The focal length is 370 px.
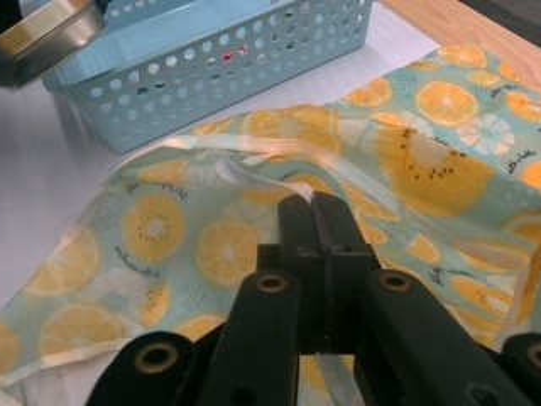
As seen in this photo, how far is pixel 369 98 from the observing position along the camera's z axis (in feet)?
1.053

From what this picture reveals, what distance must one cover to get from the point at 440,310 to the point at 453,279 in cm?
18.4

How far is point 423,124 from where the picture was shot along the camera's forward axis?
300 mm

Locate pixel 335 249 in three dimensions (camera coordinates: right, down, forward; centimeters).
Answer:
(1.5, 1.0, 8.3)

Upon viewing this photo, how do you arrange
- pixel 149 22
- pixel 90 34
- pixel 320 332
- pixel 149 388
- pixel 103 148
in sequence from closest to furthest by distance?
pixel 149 388, pixel 320 332, pixel 90 34, pixel 103 148, pixel 149 22

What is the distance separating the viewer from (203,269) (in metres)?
0.231

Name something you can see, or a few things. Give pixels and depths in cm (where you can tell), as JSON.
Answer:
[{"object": "bag", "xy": [442, 170]}, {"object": "tin", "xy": [46, 29], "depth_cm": 18.1}, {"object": "perforated blue basket", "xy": [257, 76], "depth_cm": 33.4}]

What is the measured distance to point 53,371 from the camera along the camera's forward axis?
231mm

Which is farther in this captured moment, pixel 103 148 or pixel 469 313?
pixel 103 148

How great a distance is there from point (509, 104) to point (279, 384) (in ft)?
1.109

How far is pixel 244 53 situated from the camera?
0.307 metres

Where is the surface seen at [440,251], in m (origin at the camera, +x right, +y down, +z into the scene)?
(0.108, 0.031, 0.232)

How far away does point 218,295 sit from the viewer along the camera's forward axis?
0.230 m

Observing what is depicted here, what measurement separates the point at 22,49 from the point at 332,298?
19.1cm

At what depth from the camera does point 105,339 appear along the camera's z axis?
8.99 inches

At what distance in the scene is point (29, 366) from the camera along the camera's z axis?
0.706 feet

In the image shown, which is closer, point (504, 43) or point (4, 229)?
point (4, 229)

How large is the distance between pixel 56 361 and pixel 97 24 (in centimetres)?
19.5
